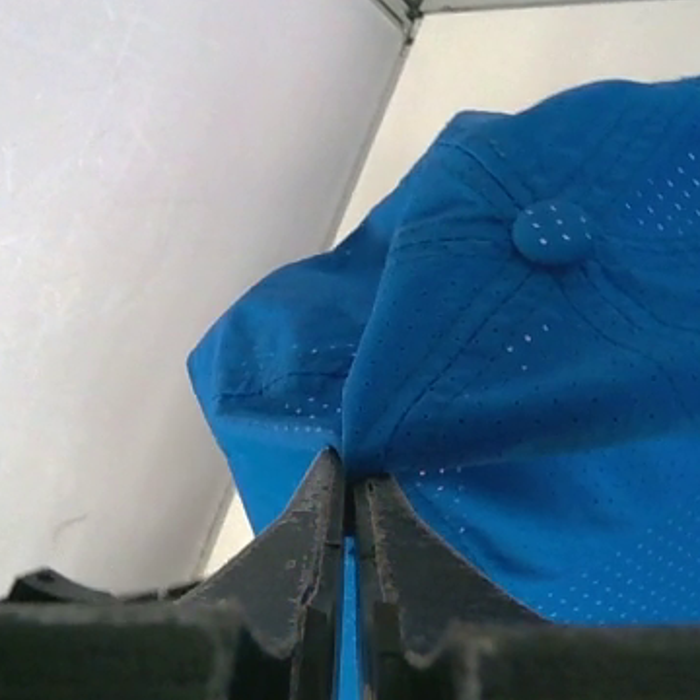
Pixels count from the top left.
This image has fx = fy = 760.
- Suppose another picture is butted against this photo's left edge. Is the top button near (553, 234) nearer that shared border than the opposite edge?
= no
- Pulling the top button near (553, 234) toward the side edge of the photo it's farthest from: right or left?
= left
